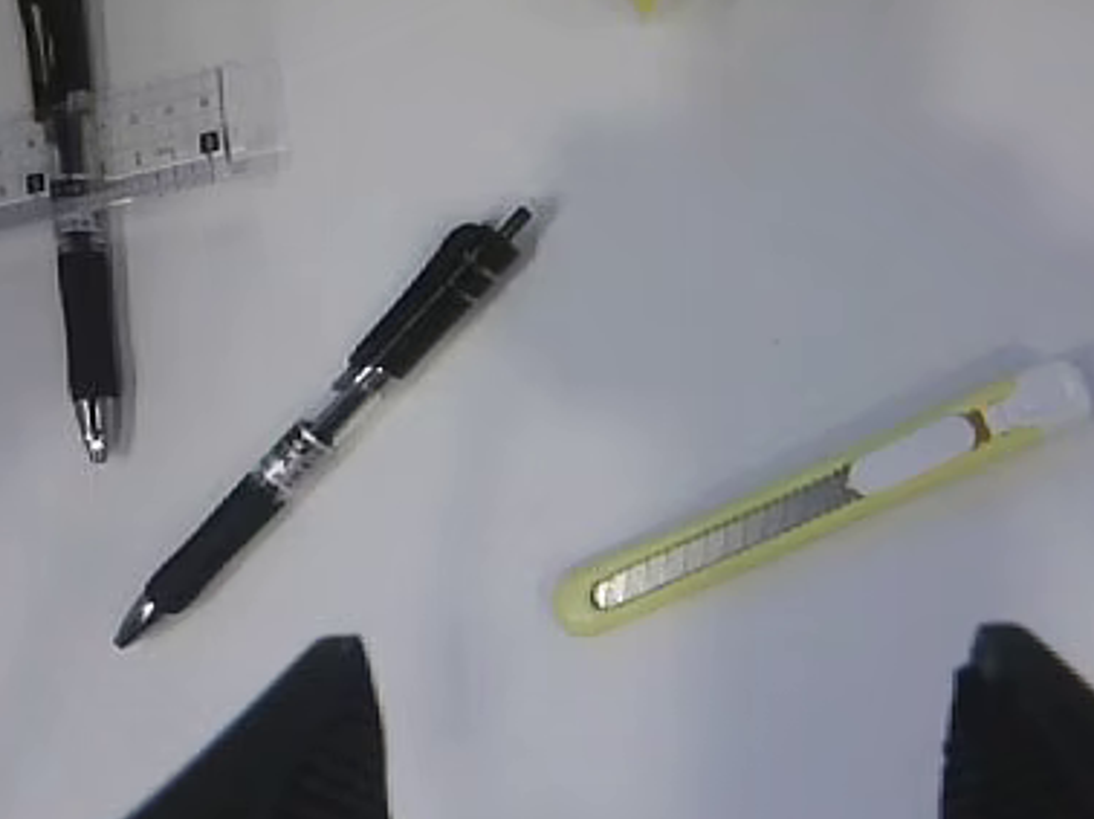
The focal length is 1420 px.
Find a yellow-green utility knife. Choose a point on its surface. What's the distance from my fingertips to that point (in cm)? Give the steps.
Where the fingertips would meet: pixel (653, 668), depth ≈ 12.1 cm
Yellow-green utility knife: pixel (1005, 415), depth ≈ 29.8 cm
Ahead = object depth − fingertip depth = 29.8 − 12.1 = 17.7 cm
Right of the fingertips ≈ 7.2 cm
Down from the fingertips ≈ -1.6 cm
Distance = √(ahead² + right² + down²) = √(17.7² + 7.2² + (-1.6)²) = 19.2 cm
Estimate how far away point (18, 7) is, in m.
0.382
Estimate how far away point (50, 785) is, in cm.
36.1
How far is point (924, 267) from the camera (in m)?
0.317
